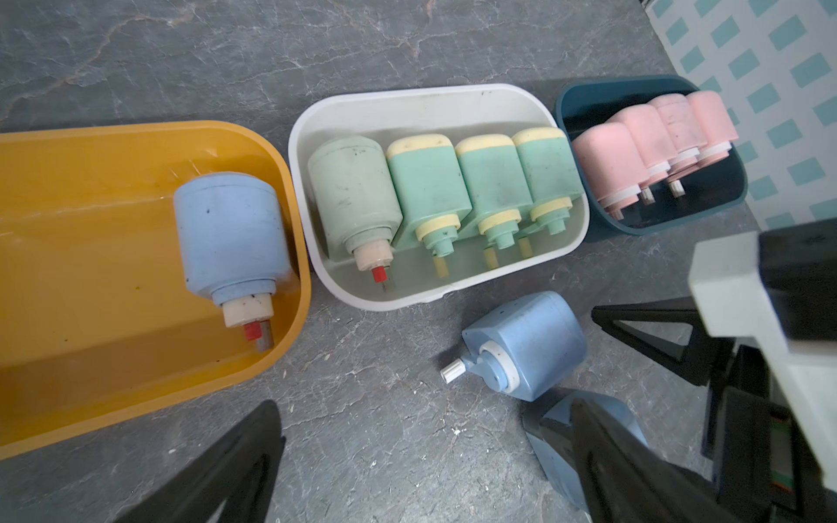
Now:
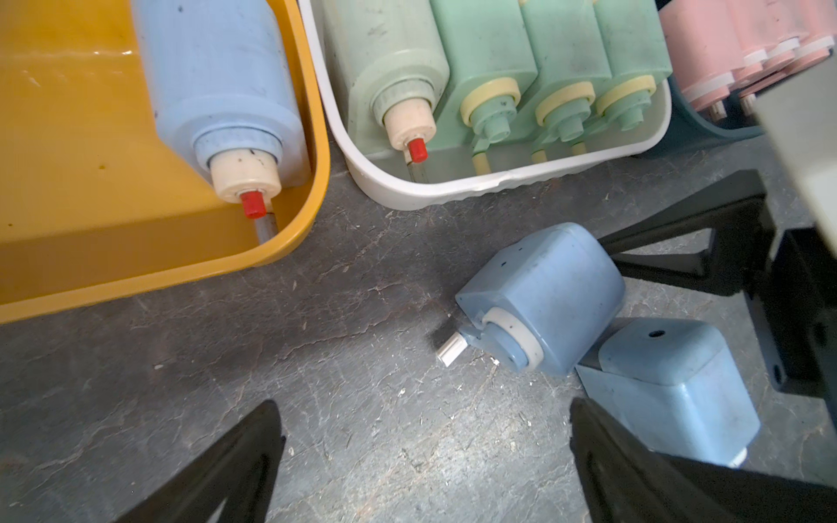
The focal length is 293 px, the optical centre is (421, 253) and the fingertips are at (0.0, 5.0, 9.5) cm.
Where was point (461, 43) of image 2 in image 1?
[411, 194]
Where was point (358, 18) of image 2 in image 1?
[331, 193]
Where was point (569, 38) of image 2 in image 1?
[495, 179]
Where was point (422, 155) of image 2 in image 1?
[383, 277]
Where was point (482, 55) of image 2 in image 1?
[426, 202]
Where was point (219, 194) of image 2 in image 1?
[228, 326]
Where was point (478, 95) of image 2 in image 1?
[426, 227]
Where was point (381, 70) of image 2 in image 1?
[348, 227]
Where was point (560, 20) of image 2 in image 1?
[488, 166]
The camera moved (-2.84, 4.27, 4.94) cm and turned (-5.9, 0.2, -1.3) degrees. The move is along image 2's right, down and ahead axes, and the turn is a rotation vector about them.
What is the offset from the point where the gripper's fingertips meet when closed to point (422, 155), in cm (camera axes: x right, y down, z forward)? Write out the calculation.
Match in image 1: (383, 277)
Lens distortion: small, but non-square pixels can throw off triangulation
Depth ≈ 15.2 cm
Right of the camera ≈ 0.0 cm
Down from the camera ≈ -4.8 cm
From the fingertips = (right, down, depth) - fingertips = (0.0, -4.8, 15.2) - (0.0, 5.0, 9.5) = (0.0, -9.8, 5.7) cm
If I closed now, would that point be between the fingertips? no
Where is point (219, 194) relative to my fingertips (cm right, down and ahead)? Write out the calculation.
Match in image 1: (228, 326)
Lens distortion: small, but non-square pixels can throw off triangulation
Depth ≈ 12.2 cm
Right of the camera ≈ -8.5 cm
Down from the camera ≈ -2.3 cm
From the fingertips = (right, down, depth) - fingertips = (-8.5, -2.3, 12.2) - (0.0, 5.0, 9.5) = (-8.5, -7.3, 2.7) cm
If I closed now, would that point be between the fingertips? no
